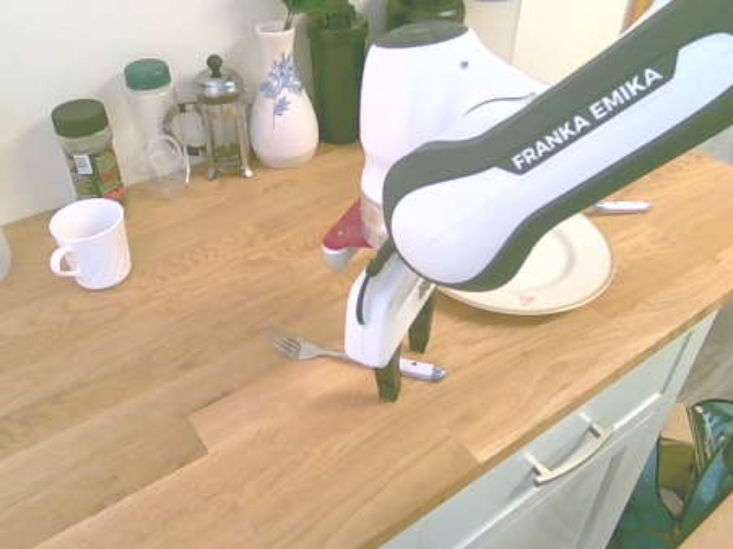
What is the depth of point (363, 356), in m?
0.52
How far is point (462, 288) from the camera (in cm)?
39.1
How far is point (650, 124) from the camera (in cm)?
29.8
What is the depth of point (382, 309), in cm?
49.1
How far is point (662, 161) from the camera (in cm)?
30.6
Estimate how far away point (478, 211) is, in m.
0.35
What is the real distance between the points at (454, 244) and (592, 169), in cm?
8.6
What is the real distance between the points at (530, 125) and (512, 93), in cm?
10.9
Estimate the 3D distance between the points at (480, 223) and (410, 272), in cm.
17.2
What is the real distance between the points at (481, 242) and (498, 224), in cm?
1.4
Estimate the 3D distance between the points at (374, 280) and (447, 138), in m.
0.14
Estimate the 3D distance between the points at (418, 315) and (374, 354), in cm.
15.9
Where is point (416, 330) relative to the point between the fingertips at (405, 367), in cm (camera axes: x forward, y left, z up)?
1.9, -1.4, 3.5
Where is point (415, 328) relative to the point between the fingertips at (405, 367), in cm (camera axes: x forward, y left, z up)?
1.9, -1.2, 3.7
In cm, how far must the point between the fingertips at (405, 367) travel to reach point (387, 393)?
5.0
